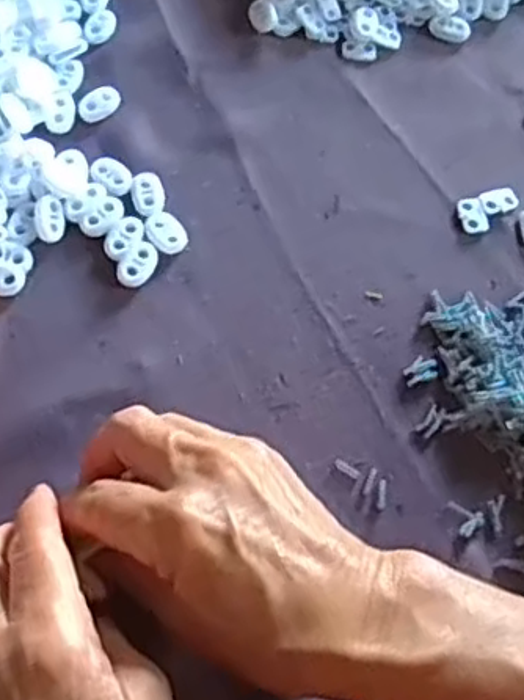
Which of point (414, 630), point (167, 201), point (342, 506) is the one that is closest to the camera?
point (414, 630)

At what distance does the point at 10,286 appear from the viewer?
0.394m

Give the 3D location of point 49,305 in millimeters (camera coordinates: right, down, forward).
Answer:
(-96, -20, 395)

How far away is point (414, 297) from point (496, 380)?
5.2 cm

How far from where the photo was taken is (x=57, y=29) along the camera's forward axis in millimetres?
441

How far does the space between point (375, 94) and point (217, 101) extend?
0.086 meters

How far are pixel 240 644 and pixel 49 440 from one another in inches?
4.69

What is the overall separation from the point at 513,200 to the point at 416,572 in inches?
8.03

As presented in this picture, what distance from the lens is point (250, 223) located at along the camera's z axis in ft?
1.373

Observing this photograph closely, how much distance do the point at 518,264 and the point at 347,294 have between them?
0.086 metres

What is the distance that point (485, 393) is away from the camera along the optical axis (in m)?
0.393

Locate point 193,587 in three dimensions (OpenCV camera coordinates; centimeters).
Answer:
(-2.2, 7.4, 29.9)

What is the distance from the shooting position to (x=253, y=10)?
1.514 ft

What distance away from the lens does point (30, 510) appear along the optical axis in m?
0.332

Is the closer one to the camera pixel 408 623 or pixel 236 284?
pixel 408 623

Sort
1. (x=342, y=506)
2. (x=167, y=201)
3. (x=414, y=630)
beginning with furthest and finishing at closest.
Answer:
(x=167, y=201)
(x=342, y=506)
(x=414, y=630)

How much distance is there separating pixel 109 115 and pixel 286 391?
0.168 meters

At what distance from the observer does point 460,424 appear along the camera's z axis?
39.1 cm

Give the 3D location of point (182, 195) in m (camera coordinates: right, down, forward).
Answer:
(-0.039, -0.075, 0.421)

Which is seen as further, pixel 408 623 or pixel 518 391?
pixel 518 391

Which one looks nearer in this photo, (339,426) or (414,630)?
(414,630)

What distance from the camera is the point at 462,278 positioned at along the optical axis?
0.422m

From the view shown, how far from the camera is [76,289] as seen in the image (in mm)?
399
